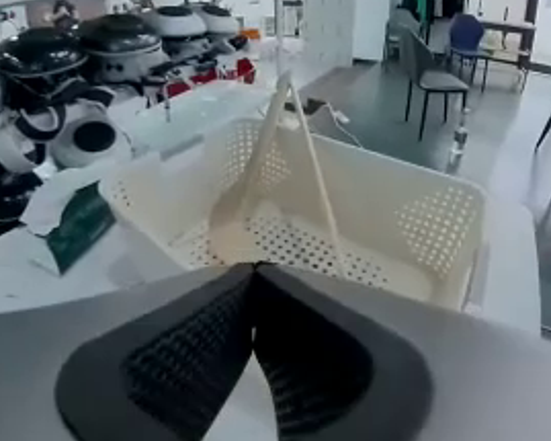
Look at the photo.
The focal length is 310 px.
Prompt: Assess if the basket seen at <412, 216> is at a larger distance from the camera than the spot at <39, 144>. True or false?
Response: False.

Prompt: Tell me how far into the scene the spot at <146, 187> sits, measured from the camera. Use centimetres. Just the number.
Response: 37.4

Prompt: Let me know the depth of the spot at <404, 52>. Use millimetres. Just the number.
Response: 1983

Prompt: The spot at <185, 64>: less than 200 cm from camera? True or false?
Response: True.

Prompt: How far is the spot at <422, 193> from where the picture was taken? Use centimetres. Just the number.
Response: 36.2

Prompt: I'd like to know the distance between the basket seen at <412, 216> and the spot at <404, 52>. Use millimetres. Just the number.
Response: 2155

